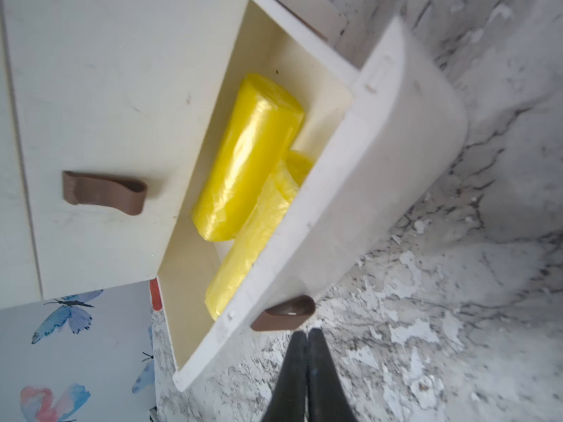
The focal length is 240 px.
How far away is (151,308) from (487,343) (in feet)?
2.356

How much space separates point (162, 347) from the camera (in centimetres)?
52.3

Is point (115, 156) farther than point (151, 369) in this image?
No

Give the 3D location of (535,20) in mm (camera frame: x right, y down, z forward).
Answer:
(105, -74, 88)

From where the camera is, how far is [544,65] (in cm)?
8.7

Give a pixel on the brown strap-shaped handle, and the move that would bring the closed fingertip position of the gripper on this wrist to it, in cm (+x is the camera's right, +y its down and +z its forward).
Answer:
(284, 312), offset (-0.6, 0.4, 4.1)

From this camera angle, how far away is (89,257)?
0.183 metres

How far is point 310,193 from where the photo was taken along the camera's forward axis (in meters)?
0.083

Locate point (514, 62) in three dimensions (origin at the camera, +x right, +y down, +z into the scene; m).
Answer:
(0.101, -0.060, 0.094)

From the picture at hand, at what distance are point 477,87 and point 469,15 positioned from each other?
0.109 feet

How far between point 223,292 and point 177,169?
0.085m

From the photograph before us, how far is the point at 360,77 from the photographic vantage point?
68mm

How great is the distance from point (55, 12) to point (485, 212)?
7.37 inches

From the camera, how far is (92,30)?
0.319 feet

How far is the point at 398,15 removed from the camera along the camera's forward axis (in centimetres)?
13.1

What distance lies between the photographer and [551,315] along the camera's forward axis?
0.286ft

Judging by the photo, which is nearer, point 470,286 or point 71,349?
point 470,286

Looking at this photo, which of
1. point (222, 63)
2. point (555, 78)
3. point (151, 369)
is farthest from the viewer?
point (151, 369)
